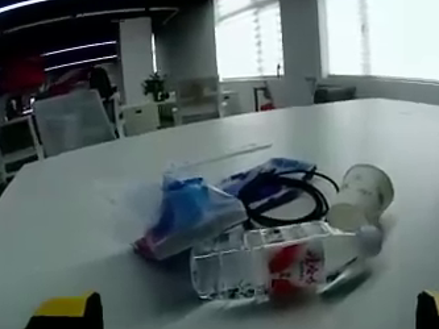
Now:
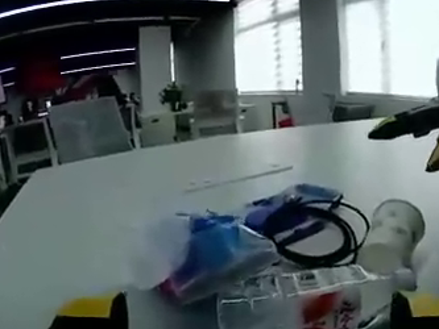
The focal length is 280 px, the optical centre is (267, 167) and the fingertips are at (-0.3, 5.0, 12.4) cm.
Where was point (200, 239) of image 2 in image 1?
[173, 198]
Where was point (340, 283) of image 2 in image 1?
[305, 237]
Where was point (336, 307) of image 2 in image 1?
[301, 258]
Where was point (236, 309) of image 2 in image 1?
[208, 264]
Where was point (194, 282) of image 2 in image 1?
[169, 238]
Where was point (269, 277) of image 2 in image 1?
[238, 232]
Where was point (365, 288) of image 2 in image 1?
[329, 241]
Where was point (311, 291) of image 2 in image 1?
[277, 244]
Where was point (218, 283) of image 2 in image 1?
[191, 239]
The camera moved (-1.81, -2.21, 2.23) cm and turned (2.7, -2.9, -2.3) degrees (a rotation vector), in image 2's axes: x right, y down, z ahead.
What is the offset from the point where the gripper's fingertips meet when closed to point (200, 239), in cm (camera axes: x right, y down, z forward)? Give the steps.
Same point in image 1: (173, 198)
Lens distortion: too large to triangulate
Depth by eye ≈ 21.1 cm
Right of the camera ≈ -5.3 cm
Down from the camera ≈ 5.7 cm
Offset = (right, down, depth) − fingertips = (-5.3, 5.7, 21.1) − (-0.3, 5.0, 12.4) = (-5.0, 0.7, 8.7) cm
Between the fingers? no
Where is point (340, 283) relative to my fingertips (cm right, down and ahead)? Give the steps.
Same point in image 1: (305, 237)
Lens distortion: too large to triangulate
Depth by eye ≈ 20.3 cm
Right of the camera ≈ 5.8 cm
Down from the camera ≈ 9.2 cm
Offset = (right, down, depth) − fingertips = (5.8, 9.2, 20.3) − (-0.3, 5.0, 12.4) = (6.1, 4.2, 7.9) cm
Between the fingers? no
